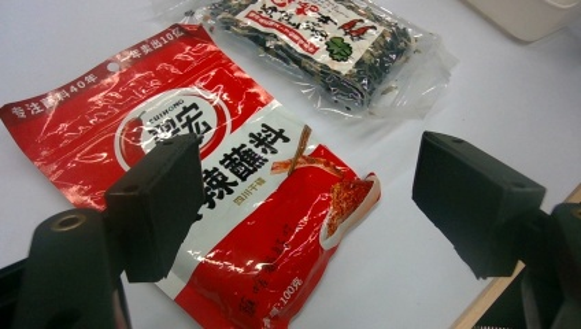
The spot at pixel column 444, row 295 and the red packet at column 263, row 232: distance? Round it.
13 cm.
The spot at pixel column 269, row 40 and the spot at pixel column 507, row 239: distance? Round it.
24 cm.
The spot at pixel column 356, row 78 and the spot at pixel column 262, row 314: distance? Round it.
20 cm.
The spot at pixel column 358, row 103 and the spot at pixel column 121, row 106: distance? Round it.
18 cm.
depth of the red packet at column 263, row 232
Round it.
17 cm.
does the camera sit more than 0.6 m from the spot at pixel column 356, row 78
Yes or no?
No.
